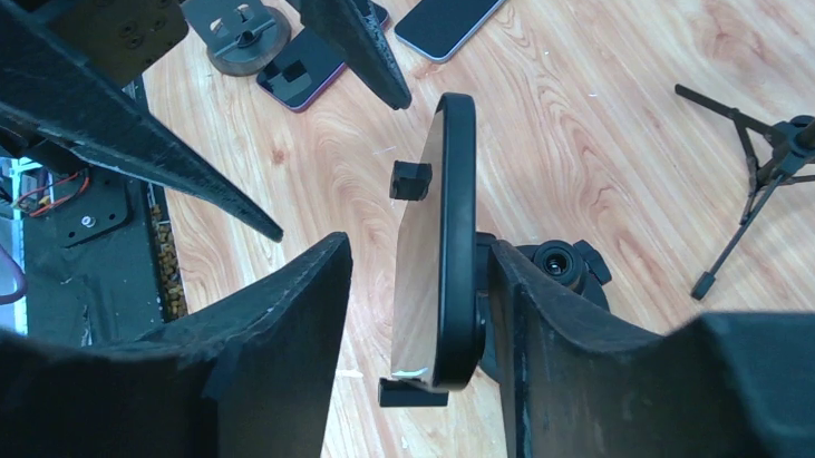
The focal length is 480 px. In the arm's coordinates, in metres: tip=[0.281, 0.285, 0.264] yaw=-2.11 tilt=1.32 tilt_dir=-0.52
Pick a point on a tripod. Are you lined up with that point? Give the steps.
Tripod: at (797, 137)
Going straight down, the gripper lands at: (459, 345)
Offset right in the image ≈ 0.238 m
Offset up in the image ≈ 0.121 m
Image right, in the arm's axes = (cos(yaw), sin(yaw)) = (cos(-2.11), sin(-2.11)) = (-0.513, -0.858)
Image up, in the arm's axes = (-sin(yaw), cos(yaw)) = (0.858, -0.513)
Move = offset right × image right + offset up × image up = 0.238 × (-0.513, -0.858) + 0.121 × (0.858, -0.513) = (-0.018, -0.266) m
Goal = tip + move = (0.281, 0.285) + (-0.018, -0.266) = (0.263, 0.019) m
Distance to move = √((-0.018)² + (-0.266)²) = 0.267 m
Lined up (within 0.02 m)? 0.267 ≥ 0.02, so no
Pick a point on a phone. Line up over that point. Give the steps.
Phone: at (453, 11)
Going straight down, the gripper lands at: (459, 345)
Offset right in the image ≈ 0.001 m
Offset up in the image ≈ 0.329 m
Image right, in the arm's axes = (cos(yaw), sin(yaw)) = (cos(-2.11), sin(-2.11)) = (-0.513, -0.858)
Image up, in the arm's axes = (-sin(yaw), cos(yaw)) = (0.858, -0.513)
Move = offset right × image right + offset up × image up = 0.001 × (-0.513, -0.858) + 0.329 × (0.858, -0.513) = (0.282, -0.170) m
Goal = tip + move = (0.281, 0.285) + (0.282, -0.170) = (0.563, 0.115) m
Distance to move = √(0.282² + (-0.170)²) = 0.329 m
Lined up already (within 0.02 m)? 0.329 ≥ 0.02, so no
